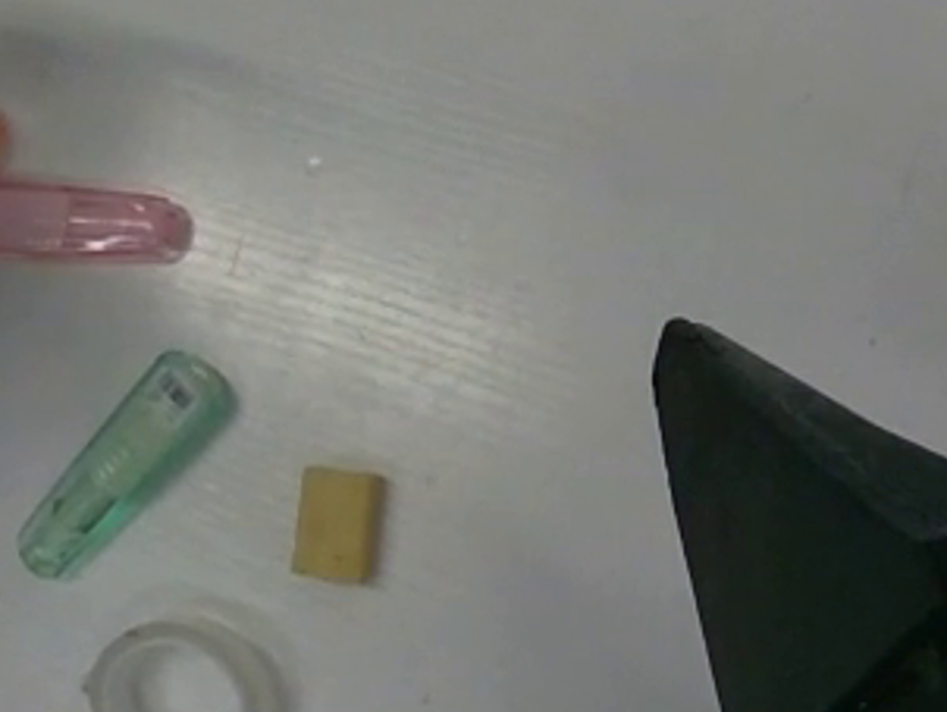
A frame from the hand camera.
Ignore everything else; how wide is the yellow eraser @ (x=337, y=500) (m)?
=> 0.024 meters
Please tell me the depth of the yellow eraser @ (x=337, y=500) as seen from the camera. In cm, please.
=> 36.8 centimeters
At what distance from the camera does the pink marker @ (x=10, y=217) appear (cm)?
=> 41.5 centimeters
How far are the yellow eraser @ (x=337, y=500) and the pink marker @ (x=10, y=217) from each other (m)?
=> 0.146 meters
